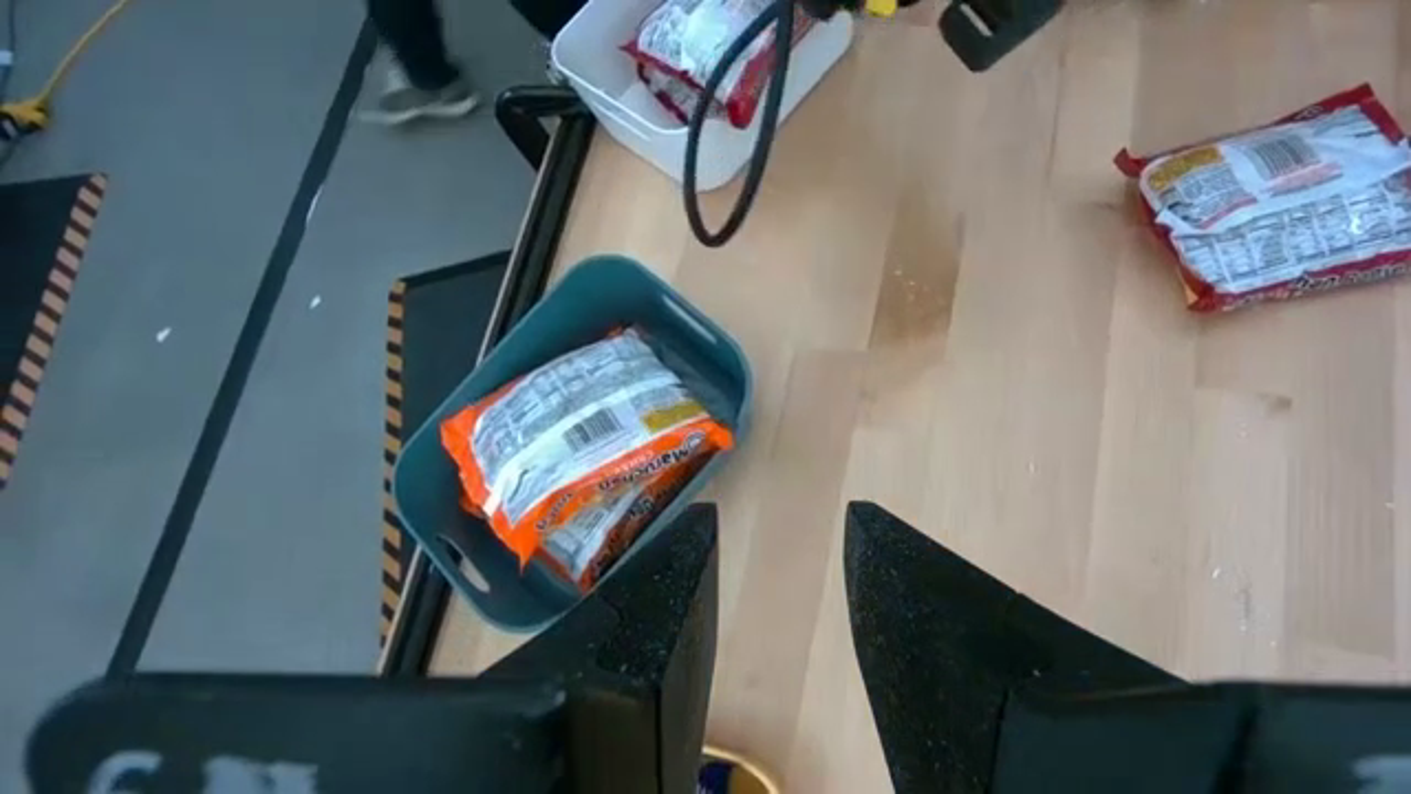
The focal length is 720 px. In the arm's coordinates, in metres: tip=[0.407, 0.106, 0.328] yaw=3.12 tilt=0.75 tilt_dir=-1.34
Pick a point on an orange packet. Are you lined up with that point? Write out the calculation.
Orange packet: at (578, 448)
Where the gripper would land if lowered vertically: (863, 644)
Error right in the picture ≈ -0.138 m
Error up in the picture ≈ 0.096 m
Picture right, in the arm's axes = (cos(yaw), sin(yaw)) = (cos(3.12), sin(3.12)) = (-1.000, 0.022)
Picture up, in the arm's axes = (-sin(yaw), cos(yaw)) = (-0.022, -1.000)
Move = error right × picture right + error up × picture up = -0.138 × (-1.000, 0.022) + 0.096 × (-0.022, -1.000) = (0.136, -0.099) m
New position = tip + move = (0.407, 0.106) + (0.136, -0.099) = (0.543, 0.007) m
Length of the move = √(0.136² + (-0.099)²) = 0.168 m
Lined up (within 0.02 m)? 0.168 ≥ 0.02, so no
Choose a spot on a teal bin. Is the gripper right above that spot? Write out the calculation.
Teal bin: at (704, 334)
Where the gripper would land if lowered vertically: (863, 644)
Error right in the picture ≈ -0.077 m
Error up in the picture ≈ 0.170 m
Picture right, in the arm's axes = (cos(yaw), sin(yaw)) = (cos(3.12), sin(3.12)) = (-1.000, 0.022)
Picture up, in the arm's axes = (-sin(yaw), cos(yaw)) = (-0.022, -1.000)
Move = error right × picture right + error up × picture up = -0.077 × (-1.000, 0.022) + 0.170 × (-0.022, -1.000) = (0.073, -0.172) m
New position = tip + move = (0.407, 0.106) + (0.073, -0.172) = (0.480, -0.066) m
Length of the move = √(0.073² + (-0.172)²) = 0.187 m
Lined up (within 0.02 m)? 0.187 ≥ 0.02, so no
